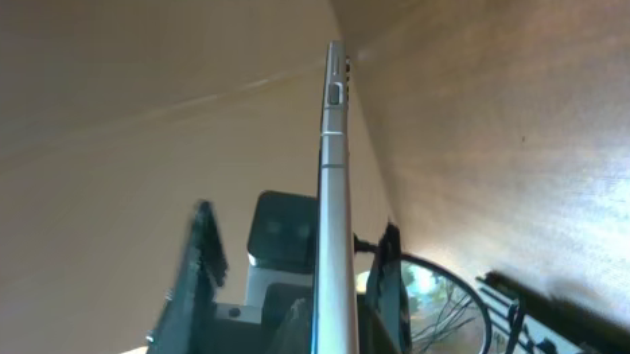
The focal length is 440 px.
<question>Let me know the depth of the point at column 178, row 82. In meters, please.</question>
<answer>The camera is 0.798 m from the point at column 178, row 82.</answer>
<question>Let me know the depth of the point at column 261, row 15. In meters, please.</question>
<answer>The camera is 0.802 m from the point at column 261, row 15.</answer>
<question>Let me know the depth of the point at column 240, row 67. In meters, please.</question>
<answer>The camera is 0.806 m from the point at column 240, row 67.</answer>
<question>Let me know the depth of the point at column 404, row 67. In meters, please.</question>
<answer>The camera is 0.563 m from the point at column 404, row 67.</answer>
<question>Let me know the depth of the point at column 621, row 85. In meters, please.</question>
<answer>The camera is 0.246 m from the point at column 621, row 85.</answer>
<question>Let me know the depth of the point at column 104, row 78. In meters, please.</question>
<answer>The camera is 0.787 m from the point at column 104, row 78.</answer>
